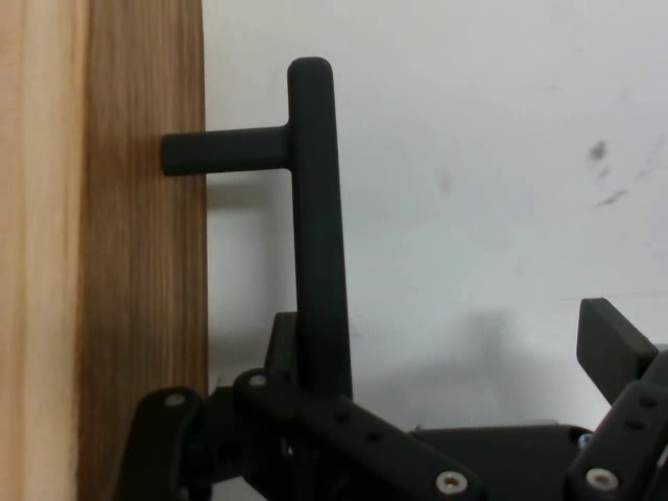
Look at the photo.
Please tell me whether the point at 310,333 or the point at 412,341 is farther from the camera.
The point at 412,341
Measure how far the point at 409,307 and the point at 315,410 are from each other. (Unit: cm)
12.8 cm
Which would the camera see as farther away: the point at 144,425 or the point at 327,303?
The point at 327,303
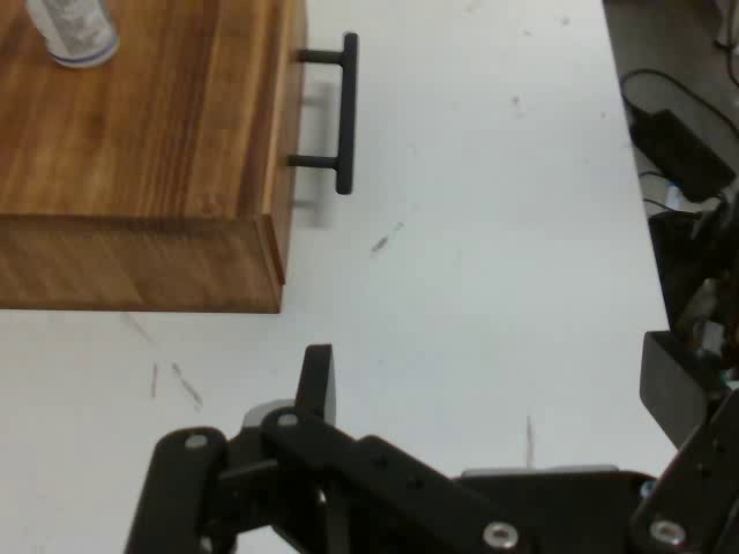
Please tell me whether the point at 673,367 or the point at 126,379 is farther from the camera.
The point at 126,379
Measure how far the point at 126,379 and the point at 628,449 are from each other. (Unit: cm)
38.2 cm
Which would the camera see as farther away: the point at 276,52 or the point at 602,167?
The point at 602,167
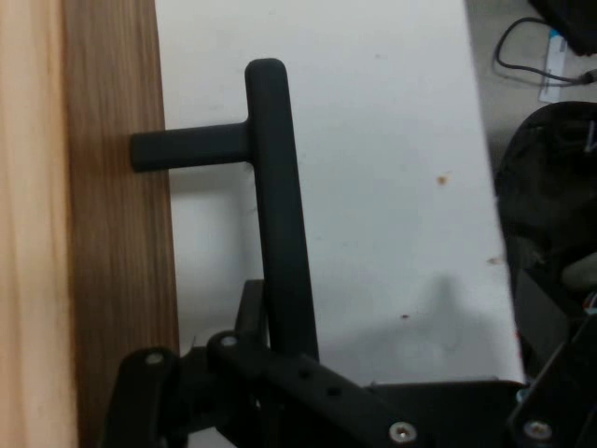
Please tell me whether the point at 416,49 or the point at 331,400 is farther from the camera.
The point at 416,49
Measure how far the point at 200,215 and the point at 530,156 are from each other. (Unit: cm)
47.1 cm
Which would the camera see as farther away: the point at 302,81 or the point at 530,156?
The point at 530,156
